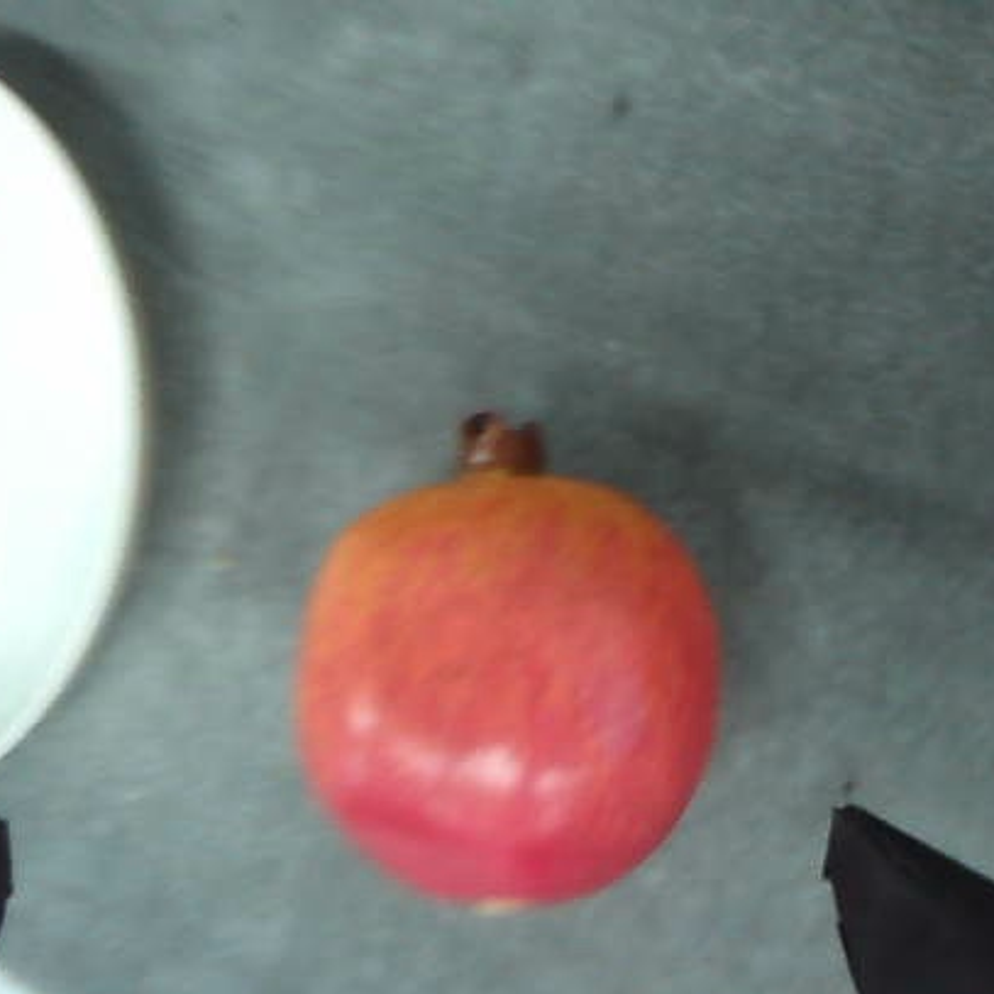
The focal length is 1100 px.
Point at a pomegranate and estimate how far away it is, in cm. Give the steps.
Pixel: (509, 682)
Edge pixels: (351, 525), (664, 837)
Span in pixels = sqrt((664 - 351)**2 + (837 - 525)**2) = 442 px
Actual span ~ 7.5 cm
Depth = focal length * actual span / span in pixels = 1100 * 7.5 / 442 = 18.7 cm
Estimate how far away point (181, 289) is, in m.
0.269
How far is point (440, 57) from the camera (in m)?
0.242
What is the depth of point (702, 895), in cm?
23.1
